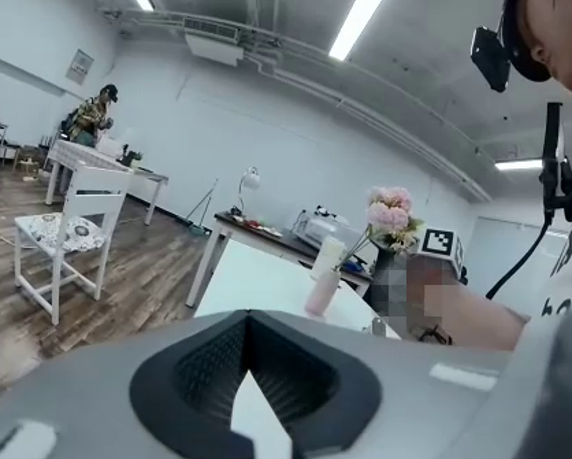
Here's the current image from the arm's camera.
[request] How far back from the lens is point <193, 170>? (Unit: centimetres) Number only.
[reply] 314.1
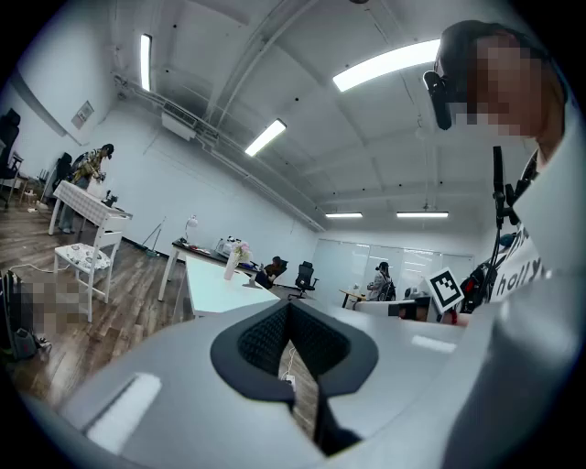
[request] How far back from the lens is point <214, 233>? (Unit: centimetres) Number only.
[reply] 345.4
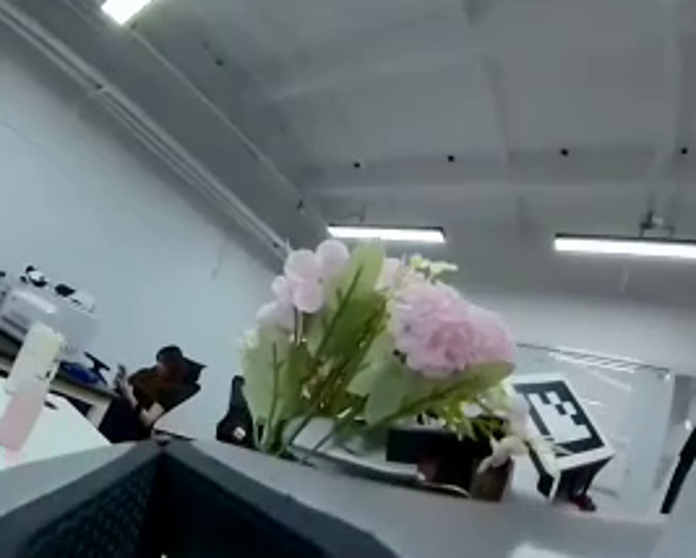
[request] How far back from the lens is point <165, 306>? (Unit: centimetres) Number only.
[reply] 393.0
